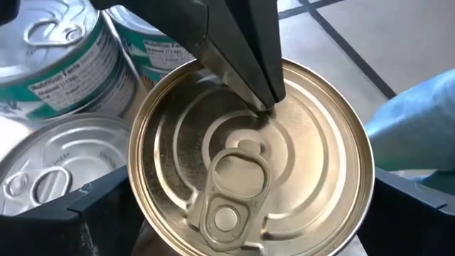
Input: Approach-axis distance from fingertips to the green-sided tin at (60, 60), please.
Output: Estimated 2.0cm.
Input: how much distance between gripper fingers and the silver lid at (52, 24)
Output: Around 12.8cm to the silver lid at (52, 24).
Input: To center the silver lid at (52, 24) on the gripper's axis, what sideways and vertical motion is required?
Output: It's 10.4cm left and 6.5cm up in the gripper's frame.
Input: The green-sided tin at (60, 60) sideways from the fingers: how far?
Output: 9.2cm left or so.
